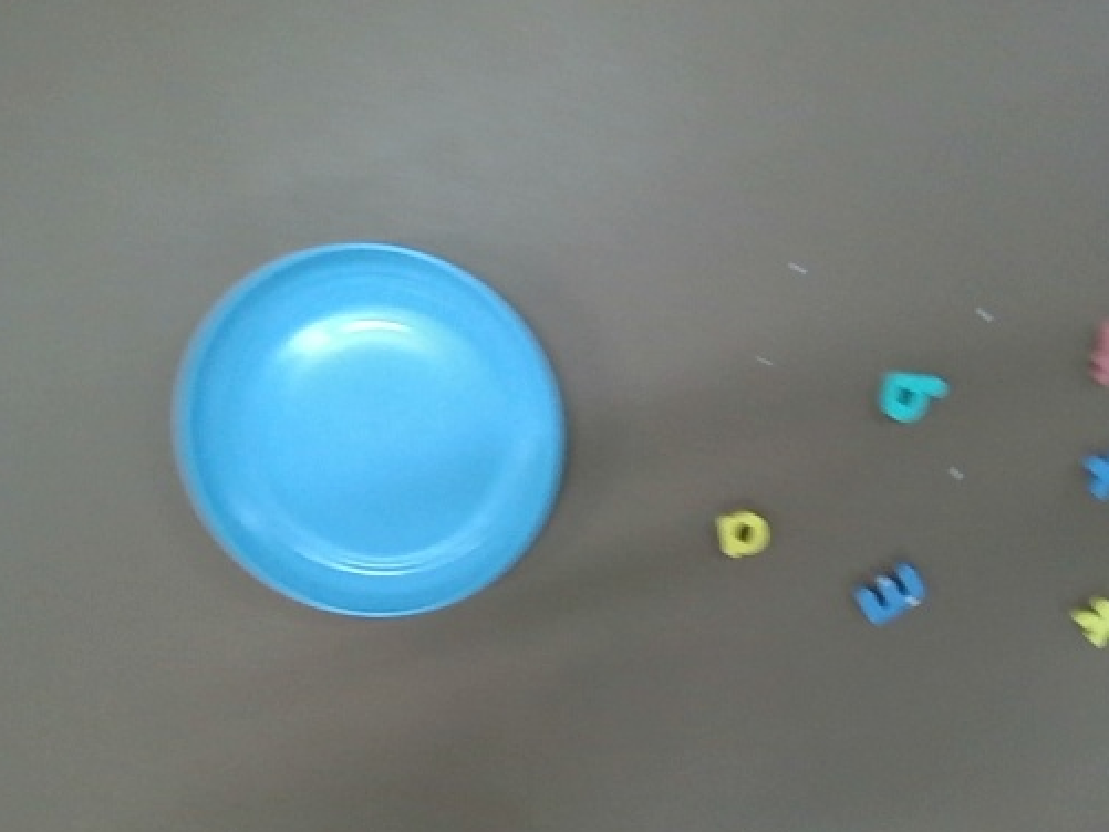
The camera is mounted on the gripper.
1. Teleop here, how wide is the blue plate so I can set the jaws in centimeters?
19.9cm
